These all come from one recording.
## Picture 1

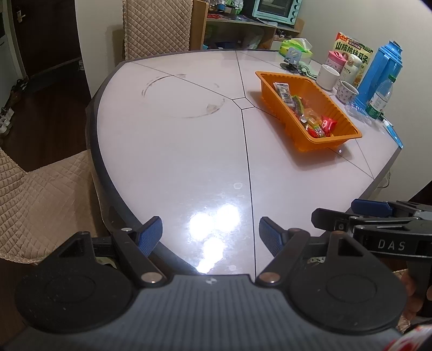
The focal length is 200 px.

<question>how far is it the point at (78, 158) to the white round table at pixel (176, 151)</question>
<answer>About 23.2 in</answer>
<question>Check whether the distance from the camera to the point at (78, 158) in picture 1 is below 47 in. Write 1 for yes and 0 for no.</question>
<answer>1</answer>
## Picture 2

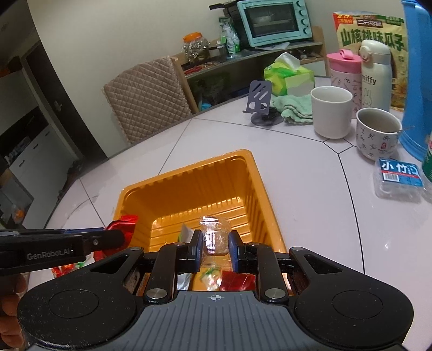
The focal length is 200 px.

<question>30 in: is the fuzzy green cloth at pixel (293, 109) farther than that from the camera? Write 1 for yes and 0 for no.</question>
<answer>0</answer>
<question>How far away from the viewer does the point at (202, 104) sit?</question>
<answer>About 43.2 in</answer>
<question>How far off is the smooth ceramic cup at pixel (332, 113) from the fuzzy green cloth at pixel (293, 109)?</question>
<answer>About 4.3 in</answer>
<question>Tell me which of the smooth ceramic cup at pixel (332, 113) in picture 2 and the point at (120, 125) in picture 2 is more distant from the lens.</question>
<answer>The point at (120, 125) in picture 2</answer>
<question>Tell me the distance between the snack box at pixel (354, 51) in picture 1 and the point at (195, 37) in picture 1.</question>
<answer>About 36.9 in</answer>
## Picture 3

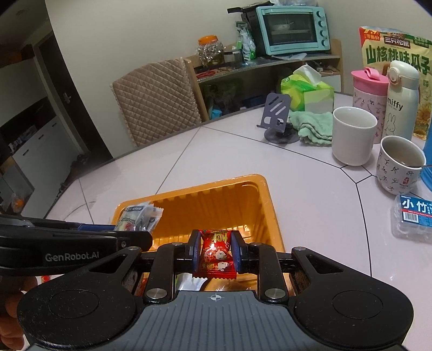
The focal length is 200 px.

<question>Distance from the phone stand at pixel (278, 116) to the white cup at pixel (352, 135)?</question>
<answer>About 6.3 in</answer>
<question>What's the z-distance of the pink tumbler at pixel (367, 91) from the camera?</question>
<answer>About 10.7 in</answer>
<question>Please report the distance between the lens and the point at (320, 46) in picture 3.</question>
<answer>About 34.1 in</answer>
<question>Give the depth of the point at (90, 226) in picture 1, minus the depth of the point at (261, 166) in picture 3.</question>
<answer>7.9 in</answer>
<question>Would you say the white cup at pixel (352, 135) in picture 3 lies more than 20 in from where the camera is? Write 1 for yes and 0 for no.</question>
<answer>0</answer>
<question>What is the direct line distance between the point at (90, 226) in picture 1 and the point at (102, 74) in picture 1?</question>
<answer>About 48.9 in</answer>
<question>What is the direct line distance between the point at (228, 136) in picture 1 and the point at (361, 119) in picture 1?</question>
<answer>About 22.8 in</answer>
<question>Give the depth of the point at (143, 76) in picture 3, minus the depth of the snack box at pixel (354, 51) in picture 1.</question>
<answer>11.6 in</answer>
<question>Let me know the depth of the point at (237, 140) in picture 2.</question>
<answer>About 17.0 in</answer>
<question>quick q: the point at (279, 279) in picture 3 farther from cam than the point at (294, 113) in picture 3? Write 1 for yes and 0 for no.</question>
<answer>0</answer>
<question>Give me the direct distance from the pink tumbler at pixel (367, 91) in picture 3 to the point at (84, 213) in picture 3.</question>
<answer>About 26.4 in</answer>
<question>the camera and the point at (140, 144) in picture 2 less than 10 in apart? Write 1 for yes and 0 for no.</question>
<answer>0</answer>
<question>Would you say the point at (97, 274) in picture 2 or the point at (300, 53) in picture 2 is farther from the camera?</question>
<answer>The point at (300, 53) in picture 2</answer>
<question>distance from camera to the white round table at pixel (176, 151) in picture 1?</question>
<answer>About 15.0 in</answer>
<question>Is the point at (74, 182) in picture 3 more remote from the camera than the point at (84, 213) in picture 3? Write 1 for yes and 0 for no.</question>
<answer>1</answer>
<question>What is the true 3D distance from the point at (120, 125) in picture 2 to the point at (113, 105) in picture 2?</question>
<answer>About 5.1 in</answer>
